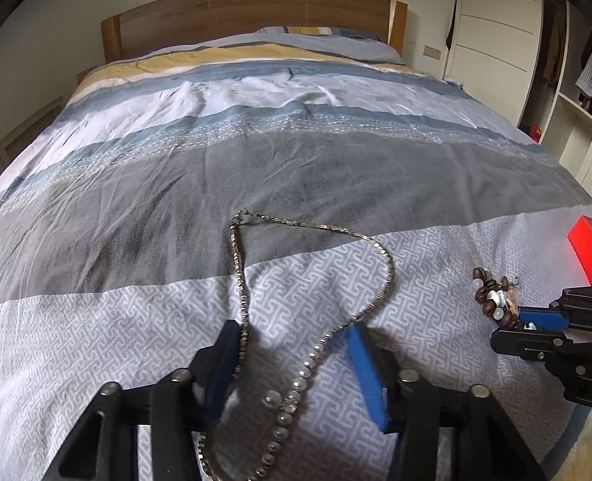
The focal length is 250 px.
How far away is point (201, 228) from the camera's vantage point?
149 millimetres

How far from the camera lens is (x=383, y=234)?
15.1 cm

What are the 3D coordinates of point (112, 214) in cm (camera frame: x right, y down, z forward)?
(-14.0, -2.3, 15.5)

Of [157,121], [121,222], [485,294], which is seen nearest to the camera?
[485,294]

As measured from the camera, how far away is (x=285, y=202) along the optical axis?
16.7cm

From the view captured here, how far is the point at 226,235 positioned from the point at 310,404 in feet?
0.334

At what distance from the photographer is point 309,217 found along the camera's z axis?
0.158 meters

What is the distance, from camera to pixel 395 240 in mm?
148

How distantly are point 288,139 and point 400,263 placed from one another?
0.164 meters

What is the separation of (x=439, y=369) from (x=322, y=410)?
5.8 centimetres

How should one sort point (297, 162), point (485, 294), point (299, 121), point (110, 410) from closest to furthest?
1. point (110, 410)
2. point (485, 294)
3. point (297, 162)
4. point (299, 121)

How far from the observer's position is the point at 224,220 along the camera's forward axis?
0.503ft

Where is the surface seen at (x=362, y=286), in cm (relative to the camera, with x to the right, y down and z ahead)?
(3.4, 2.3, 12.4)

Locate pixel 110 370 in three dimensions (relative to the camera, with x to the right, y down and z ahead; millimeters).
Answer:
(-88, 59, 84)

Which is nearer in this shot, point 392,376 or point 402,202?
point 392,376

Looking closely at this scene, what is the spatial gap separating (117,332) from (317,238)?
12.3cm

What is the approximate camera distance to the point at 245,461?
6.6cm

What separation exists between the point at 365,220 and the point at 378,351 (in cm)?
9.2

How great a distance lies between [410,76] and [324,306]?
1126 millimetres

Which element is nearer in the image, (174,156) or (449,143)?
(174,156)

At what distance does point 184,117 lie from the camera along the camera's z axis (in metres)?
0.300

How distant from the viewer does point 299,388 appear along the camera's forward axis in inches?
3.49

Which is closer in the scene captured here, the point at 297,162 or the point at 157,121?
the point at 297,162
